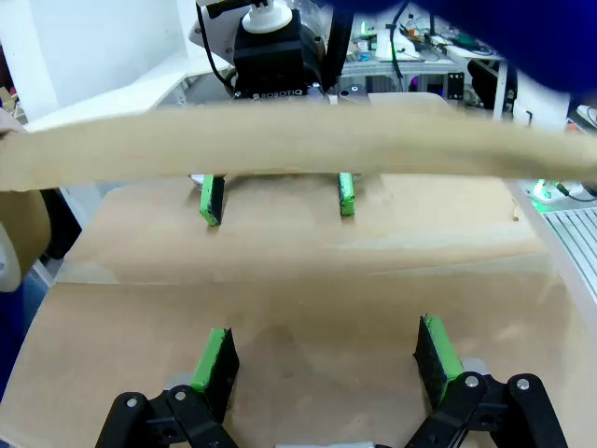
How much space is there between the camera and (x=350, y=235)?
0.210m

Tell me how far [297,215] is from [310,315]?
82 mm

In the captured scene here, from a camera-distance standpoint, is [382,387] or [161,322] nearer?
[382,387]

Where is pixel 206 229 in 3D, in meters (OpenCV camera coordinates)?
(-0.064, 0.000, 0.229)

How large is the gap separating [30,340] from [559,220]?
2.517 ft

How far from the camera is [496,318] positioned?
0.499 ft

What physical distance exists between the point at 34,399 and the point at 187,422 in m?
0.141

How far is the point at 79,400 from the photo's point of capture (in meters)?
0.136

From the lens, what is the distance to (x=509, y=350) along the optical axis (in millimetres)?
137

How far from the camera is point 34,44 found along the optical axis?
1049 millimetres

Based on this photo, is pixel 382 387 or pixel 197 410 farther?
pixel 382 387

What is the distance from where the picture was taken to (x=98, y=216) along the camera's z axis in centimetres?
26.0

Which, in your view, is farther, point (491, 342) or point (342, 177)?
point (342, 177)

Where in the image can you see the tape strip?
(281, 140)

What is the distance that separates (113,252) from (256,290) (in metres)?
0.119

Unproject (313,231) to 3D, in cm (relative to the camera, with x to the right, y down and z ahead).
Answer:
(1.0, 0.2, 21.6)

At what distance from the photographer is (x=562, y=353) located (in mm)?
126

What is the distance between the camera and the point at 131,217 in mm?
251
